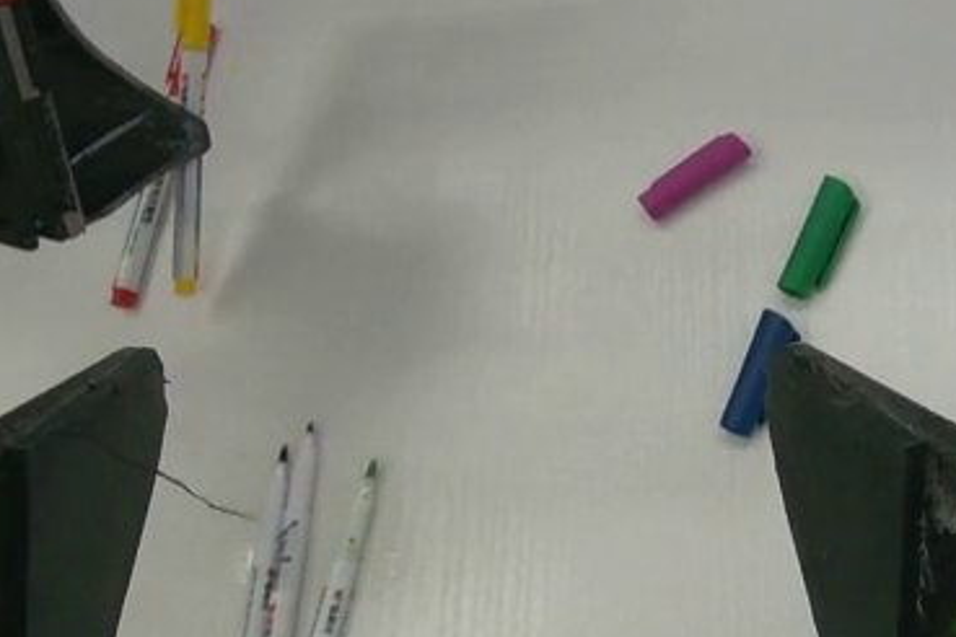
- Where should a robot be, left or right of the magenta cap seen at (695, 174), to push it away from the side edge of the picture it's nearest?
- right
- If only the left half of the picture were blacked out, would the magenta cap seen at (695, 174) be mostly blacked out too?
- no
